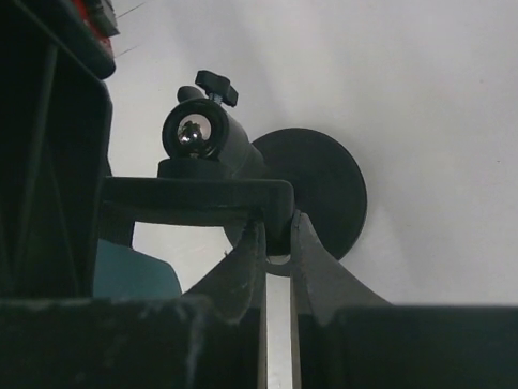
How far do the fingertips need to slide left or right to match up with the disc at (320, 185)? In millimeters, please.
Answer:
Right: 29mm
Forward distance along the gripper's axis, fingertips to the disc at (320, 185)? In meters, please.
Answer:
0.110m
